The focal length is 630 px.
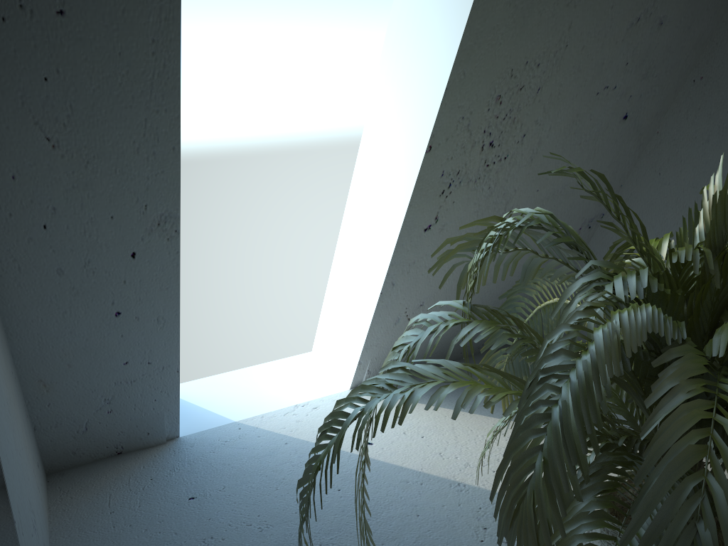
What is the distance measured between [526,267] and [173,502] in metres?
1.20

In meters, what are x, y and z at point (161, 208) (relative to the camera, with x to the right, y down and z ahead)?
(-0.47, -0.15, 1.47)

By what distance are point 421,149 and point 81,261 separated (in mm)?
918

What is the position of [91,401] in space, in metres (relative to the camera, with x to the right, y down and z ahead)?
(-0.80, 0.38, 1.85)

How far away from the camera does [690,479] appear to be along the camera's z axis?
69cm

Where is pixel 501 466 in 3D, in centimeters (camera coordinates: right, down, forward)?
(17, 23, 76)

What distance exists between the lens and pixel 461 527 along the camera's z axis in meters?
1.53

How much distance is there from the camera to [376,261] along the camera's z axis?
2095 mm

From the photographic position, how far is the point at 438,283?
2.22m

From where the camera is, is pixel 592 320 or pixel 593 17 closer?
pixel 592 320

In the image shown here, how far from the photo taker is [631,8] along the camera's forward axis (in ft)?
5.52

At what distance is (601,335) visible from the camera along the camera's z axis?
2.46ft

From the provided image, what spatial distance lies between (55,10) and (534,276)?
99 cm

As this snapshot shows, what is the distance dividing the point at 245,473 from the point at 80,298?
724 mm

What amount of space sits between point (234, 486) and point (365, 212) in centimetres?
95

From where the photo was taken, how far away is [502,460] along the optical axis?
76cm

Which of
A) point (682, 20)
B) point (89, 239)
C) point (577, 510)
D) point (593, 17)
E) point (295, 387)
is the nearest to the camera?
point (577, 510)

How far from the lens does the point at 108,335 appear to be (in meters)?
1.69

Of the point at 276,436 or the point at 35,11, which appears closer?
the point at 35,11

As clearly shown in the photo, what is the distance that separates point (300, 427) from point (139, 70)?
135 cm

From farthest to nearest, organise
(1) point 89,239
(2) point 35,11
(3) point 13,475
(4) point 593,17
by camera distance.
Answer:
(4) point 593,17
(1) point 89,239
(3) point 13,475
(2) point 35,11

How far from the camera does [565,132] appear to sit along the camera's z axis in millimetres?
1933

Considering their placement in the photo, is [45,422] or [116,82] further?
[45,422]
